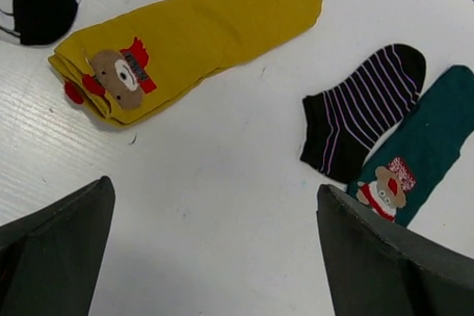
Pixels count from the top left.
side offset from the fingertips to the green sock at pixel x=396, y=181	18.8 centimeters to the right
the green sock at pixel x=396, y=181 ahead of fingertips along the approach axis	17.5 centimeters
